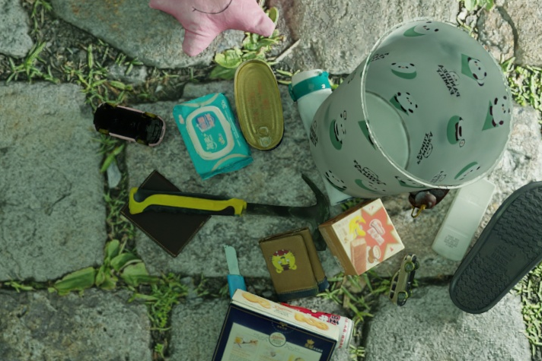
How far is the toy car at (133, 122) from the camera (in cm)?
114.6
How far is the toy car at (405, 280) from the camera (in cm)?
117.5
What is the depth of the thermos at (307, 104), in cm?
115.0
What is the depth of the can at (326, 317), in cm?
116.4
